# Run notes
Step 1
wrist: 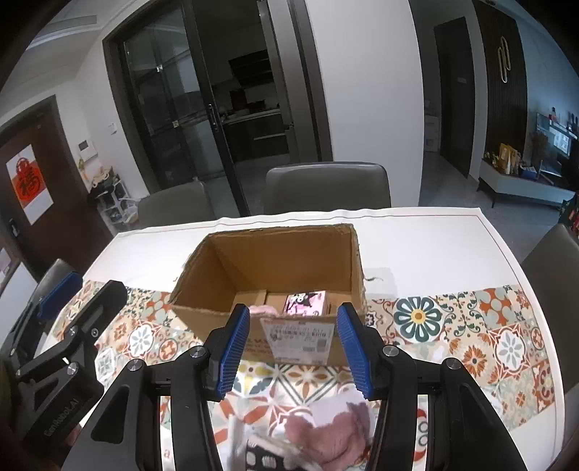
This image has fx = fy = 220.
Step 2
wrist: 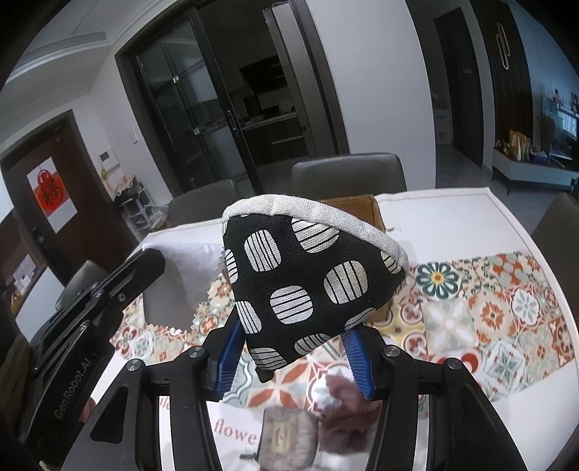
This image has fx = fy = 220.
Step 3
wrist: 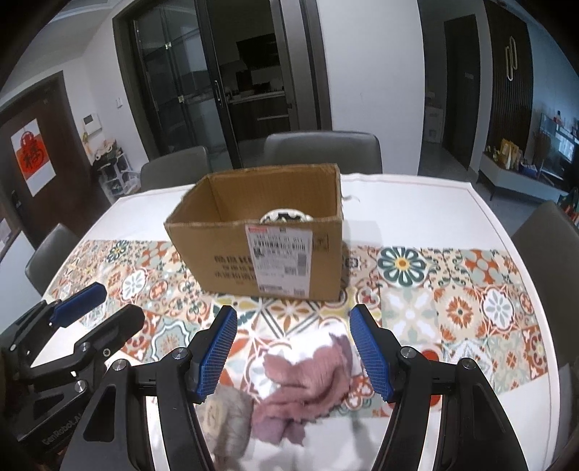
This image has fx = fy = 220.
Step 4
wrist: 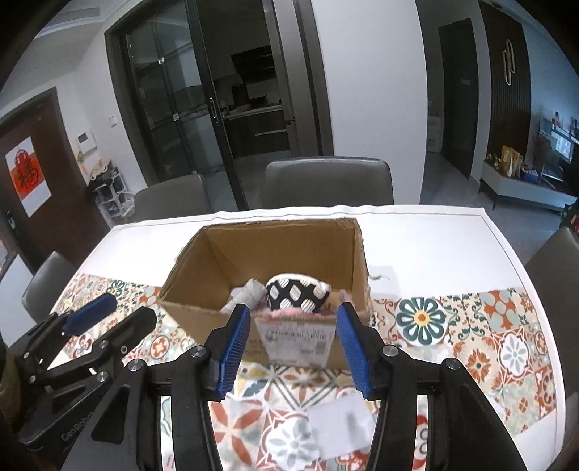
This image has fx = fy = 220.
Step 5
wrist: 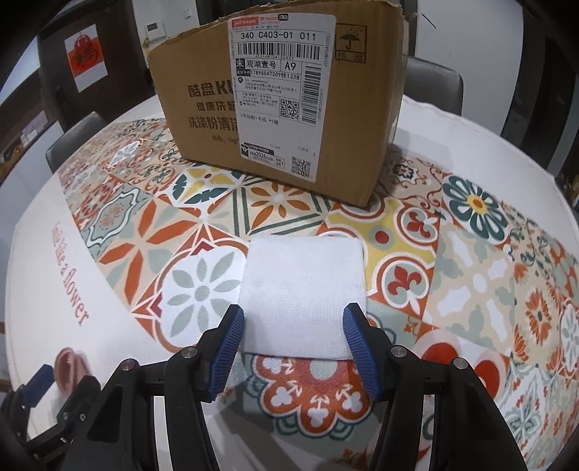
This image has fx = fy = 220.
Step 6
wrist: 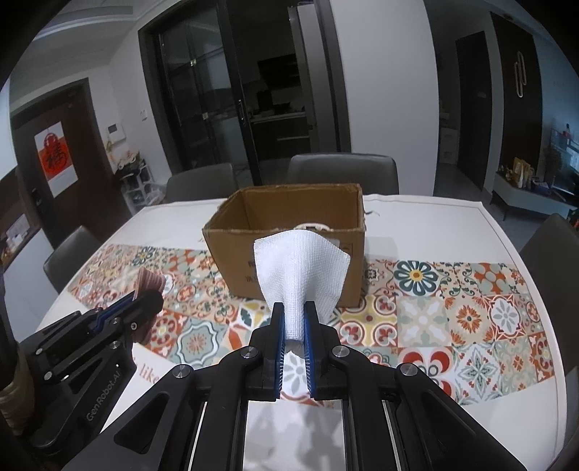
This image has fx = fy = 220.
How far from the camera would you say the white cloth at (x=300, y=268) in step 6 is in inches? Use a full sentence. The estimated depth of the white cloth at (x=300, y=268) in step 6 from the camera is 5.3in.
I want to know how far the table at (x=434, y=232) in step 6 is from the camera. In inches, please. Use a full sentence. The table at (x=434, y=232) in step 6 lies at roughly 18.1in from the camera.
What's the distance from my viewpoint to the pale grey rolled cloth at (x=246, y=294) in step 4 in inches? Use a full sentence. The distance from the camera to the pale grey rolled cloth at (x=246, y=294) in step 4 comes out to 11.0in.
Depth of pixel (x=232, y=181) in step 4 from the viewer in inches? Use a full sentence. The estimated depth of pixel (x=232, y=181) in step 4 from the camera is 63.3in.
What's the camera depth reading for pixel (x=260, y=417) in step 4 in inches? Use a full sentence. In camera coordinates, pixel (x=260, y=417) in step 4 has a depth of 9.4in.
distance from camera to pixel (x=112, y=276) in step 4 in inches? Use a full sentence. Pixel (x=112, y=276) in step 4 lies at roughly 20.4in from the camera.
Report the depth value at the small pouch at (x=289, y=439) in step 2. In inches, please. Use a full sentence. The range from the camera to the small pouch at (x=289, y=439) in step 2 is 8.2in.
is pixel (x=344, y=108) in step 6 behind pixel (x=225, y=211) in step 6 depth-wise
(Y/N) Y.
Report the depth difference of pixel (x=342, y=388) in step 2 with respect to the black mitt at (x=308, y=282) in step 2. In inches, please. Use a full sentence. Pixel (x=342, y=388) in step 2 sits deeper in the scene than the black mitt at (x=308, y=282) in step 2, by 7.0in.
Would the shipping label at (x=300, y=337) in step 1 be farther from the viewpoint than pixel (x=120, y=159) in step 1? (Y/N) N.
